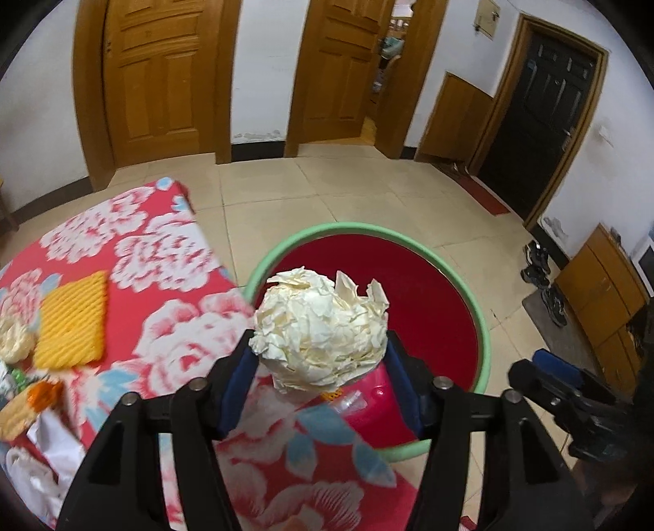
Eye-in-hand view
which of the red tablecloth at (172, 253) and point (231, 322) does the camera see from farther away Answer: red tablecloth at (172, 253)
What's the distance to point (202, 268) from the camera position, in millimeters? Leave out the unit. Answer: 192
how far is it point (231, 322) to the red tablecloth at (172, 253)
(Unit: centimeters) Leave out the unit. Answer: 9.4
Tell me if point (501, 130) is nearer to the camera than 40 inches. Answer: no
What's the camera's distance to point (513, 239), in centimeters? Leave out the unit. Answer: 150.3
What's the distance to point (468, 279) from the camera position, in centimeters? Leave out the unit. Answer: 108.9
